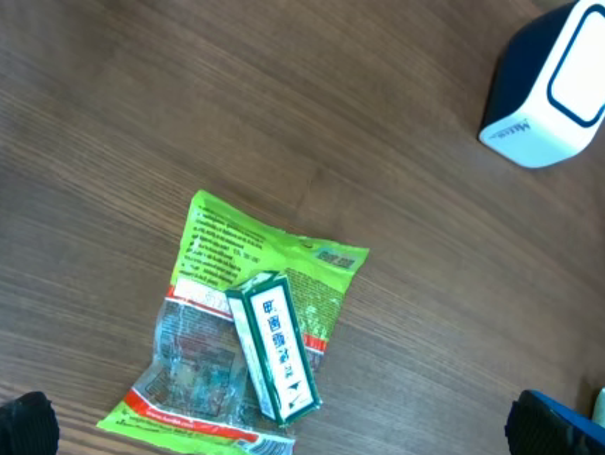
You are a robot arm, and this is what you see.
so is the white barcode scanner left of the tool tip or what
A: Yes B: No
-> B
If the gripper were to line up with the green packet at <189, 409>, would it shift left or right?
A: left B: right
-> A
in gripper-cam coordinates, is the white barcode scanner an up move or a down move?
A: down B: up
-> B
Moving forward 100 mm along where it's aimed, does the hand stay short of the green packet at <189, 409>?
A: Yes B: No
-> A
